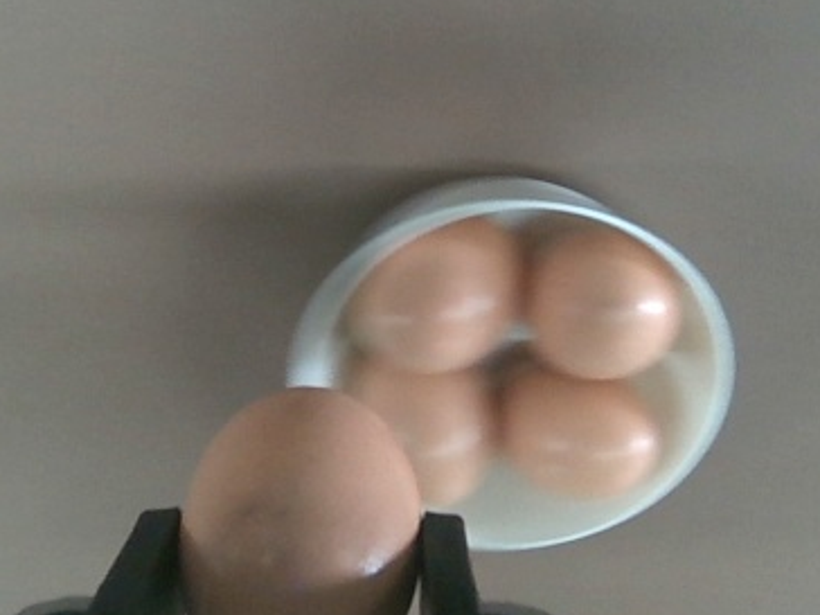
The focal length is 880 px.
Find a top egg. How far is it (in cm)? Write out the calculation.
Location: (435, 305)
Edge pixels: (383, 360), (509, 234)
Size in pixels = √((509 − 383)² + (360 − 234)²) = 178 px
Actual size ≈ 4.7 cm
Depth = focal length × actual size / size in pixels = 880 × 4.7 / 178 = 23.2 cm
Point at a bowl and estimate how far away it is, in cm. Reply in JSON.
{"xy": [685, 388], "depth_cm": 24.4}
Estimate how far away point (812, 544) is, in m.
0.310
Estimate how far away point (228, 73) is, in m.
0.242
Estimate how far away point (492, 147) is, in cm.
24.8
